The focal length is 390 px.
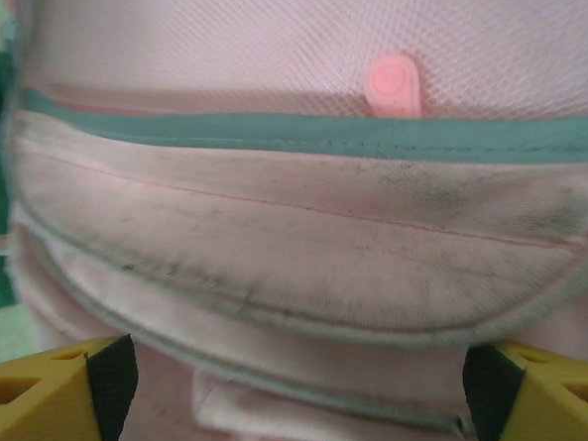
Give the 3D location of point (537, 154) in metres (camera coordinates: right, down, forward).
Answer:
(0.054, -0.015, 0.084)

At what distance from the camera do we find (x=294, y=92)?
106mm

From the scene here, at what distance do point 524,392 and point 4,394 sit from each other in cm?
9.7

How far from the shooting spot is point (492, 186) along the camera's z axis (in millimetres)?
90

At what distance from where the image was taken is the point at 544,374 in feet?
0.234

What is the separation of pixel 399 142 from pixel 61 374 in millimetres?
87

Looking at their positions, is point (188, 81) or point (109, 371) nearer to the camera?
point (109, 371)

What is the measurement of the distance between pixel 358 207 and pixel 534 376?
5.5 centimetres

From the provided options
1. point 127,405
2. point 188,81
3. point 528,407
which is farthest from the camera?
point 188,81

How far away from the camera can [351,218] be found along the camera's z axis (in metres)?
0.109

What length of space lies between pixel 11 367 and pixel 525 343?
11.0 centimetres

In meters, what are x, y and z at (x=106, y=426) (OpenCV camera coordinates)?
(-0.040, 0.044, 0.084)

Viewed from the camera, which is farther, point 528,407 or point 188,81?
point 188,81

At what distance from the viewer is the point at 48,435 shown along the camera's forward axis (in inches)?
2.59

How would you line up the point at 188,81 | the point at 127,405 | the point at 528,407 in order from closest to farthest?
the point at 528,407, the point at 127,405, the point at 188,81

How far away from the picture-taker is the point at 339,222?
0.359 ft

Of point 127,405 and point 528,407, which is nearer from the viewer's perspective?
point 528,407

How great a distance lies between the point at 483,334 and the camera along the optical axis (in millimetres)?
90

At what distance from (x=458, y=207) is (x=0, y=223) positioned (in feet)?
0.993

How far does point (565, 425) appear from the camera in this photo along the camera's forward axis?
0.198 ft

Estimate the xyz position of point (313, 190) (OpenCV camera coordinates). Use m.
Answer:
(0.006, -0.008, 0.109)

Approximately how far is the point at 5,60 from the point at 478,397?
377 mm

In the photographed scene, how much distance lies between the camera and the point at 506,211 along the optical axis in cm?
9.1
